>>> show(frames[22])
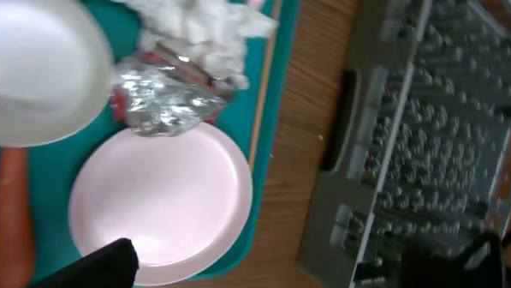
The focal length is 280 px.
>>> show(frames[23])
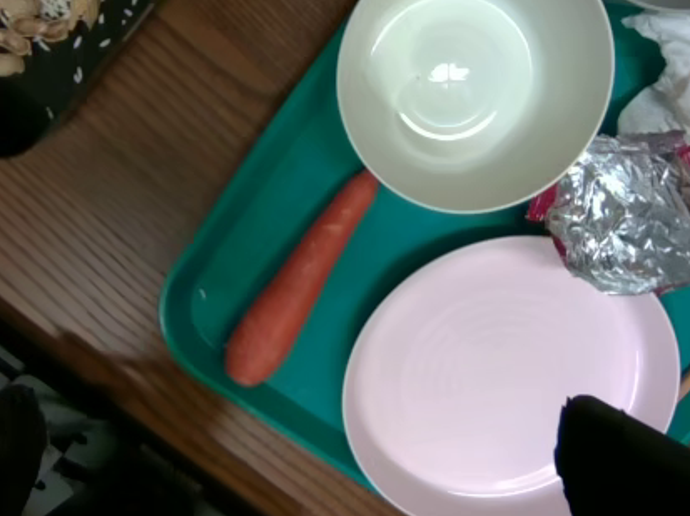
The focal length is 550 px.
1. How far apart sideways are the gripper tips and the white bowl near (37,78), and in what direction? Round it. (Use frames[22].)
Left 19 cm
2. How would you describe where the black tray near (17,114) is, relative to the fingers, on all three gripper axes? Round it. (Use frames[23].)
Left 15 cm, up 0 cm, forward 21 cm
